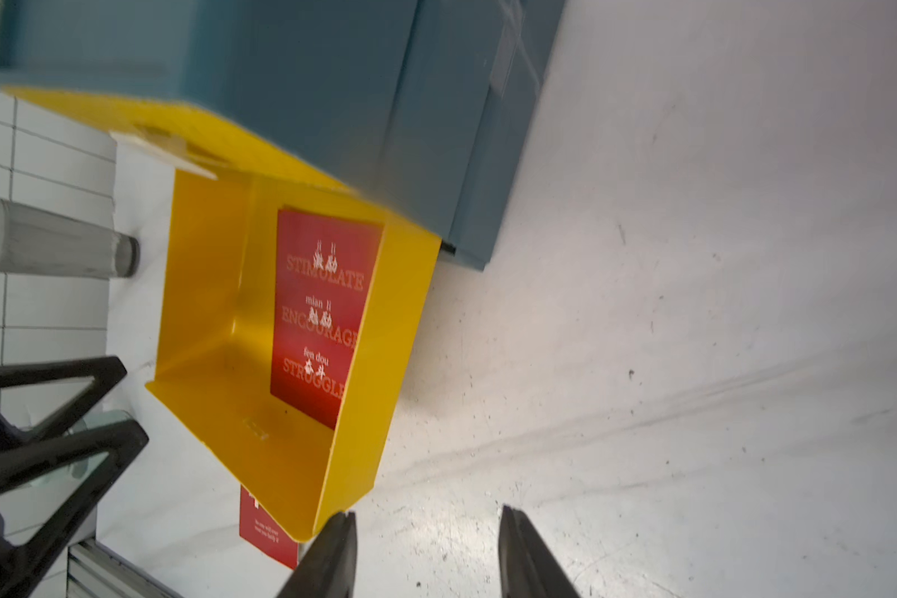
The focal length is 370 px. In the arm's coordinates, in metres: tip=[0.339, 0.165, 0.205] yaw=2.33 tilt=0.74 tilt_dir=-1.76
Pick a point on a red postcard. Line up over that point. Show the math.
Red postcard: at (328, 247)
Spot straight below the gripper: (555, 429)
Error right in the picture ≈ -0.139 m
Error up in the picture ≈ 0.118 m
Picture right, in the arm's axes = (cos(yaw), sin(yaw)) = (cos(2.33), sin(2.33)) = (-0.688, 0.725)
Picture up, in the arm's axes = (-sin(yaw), cos(yaw)) = (-0.725, -0.688)
Move = error right * picture right + error up * picture up = -0.139 * (-0.688, 0.725) + 0.118 * (-0.725, -0.688) = (0.010, -0.182) m
Target = tip + move = (0.339, 0.165) + (0.010, -0.182) = (0.349, -0.017) m
Length of the move = sqrt(0.010^2 + (-0.182)^2) = 0.182 m
Lined up already (within 0.02 m)? 0.182 >= 0.02, so no
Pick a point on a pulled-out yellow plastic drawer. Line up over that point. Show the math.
Pulled-out yellow plastic drawer: at (306, 468)
Spot straight below the gripper: (555, 429)
Error right in the picture ≈ -0.146 m
Error up in the picture ≈ -0.024 m
Picture right, in the arm's axes = (cos(yaw), sin(yaw)) = (cos(2.33), sin(2.33)) = (-0.688, 0.725)
Picture up, in the arm's axes = (-sin(yaw), cos(yaw)) = (-0.725, -0.688)
Move = error right * picture right + error up * picture up = -0.146 * (-0.688, 0.725) + (-0.024) * (-0.725, -0.688) = (0.118, -0.089) m
Target = tip + move = (0.339, 0.165) + (0.118, -0.089) = (0.457, 0.076) m
Length of the move = sqrt(0.118^2 + (-0.089)^2) = 0.148 m
Lined up already (within 0.02 m)? 0.148 >= 0.02, so no
